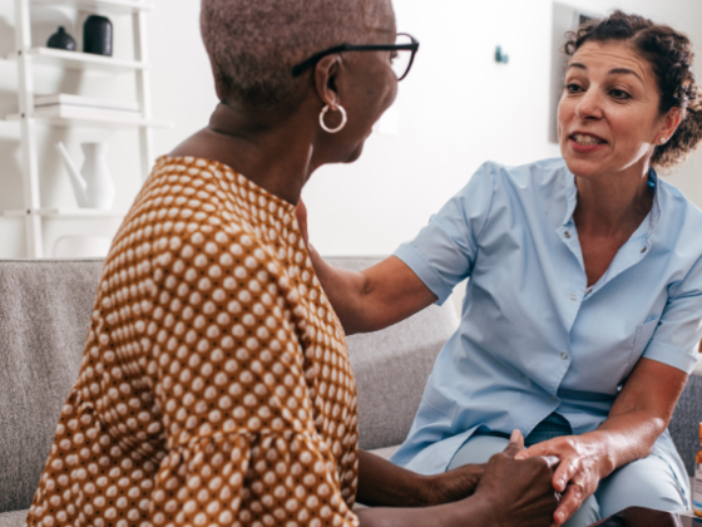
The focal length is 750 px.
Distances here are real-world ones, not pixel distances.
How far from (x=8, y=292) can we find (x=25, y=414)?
0.23 m

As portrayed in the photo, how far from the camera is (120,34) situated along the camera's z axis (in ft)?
8.27

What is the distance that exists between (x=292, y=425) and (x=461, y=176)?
323 centimetres

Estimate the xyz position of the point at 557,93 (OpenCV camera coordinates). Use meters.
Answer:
(1.16, -0.95, 4.16)

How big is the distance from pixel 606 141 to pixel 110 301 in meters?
0.86

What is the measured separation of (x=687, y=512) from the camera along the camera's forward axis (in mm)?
998

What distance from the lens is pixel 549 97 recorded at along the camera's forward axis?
4.14m

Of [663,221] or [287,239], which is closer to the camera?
[287,239]

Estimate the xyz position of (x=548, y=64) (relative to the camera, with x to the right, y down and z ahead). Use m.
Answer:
(1.09, -1.10, 4.10)

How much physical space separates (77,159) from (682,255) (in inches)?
75.1

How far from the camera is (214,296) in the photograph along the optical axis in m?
0.60

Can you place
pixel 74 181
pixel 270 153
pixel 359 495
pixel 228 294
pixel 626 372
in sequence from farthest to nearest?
pixel 74 181 → pixel 626 372 → pixel 359 495 → pixel 270 153 → pixel 228 294

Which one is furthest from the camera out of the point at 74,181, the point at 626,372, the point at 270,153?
the point at 74,181

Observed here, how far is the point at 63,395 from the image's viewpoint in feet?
4.61

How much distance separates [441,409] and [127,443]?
2.31ft

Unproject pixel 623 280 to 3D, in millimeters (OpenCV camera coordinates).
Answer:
(448, 28, 1215)

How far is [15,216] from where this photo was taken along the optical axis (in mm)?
2284

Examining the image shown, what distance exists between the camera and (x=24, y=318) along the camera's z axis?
141 cm

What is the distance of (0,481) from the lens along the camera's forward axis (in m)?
1.32

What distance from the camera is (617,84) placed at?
122cm

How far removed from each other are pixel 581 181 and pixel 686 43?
295 mm

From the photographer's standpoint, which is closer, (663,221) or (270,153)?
(270,153)

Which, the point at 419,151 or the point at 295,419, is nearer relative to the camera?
the point at 295,419
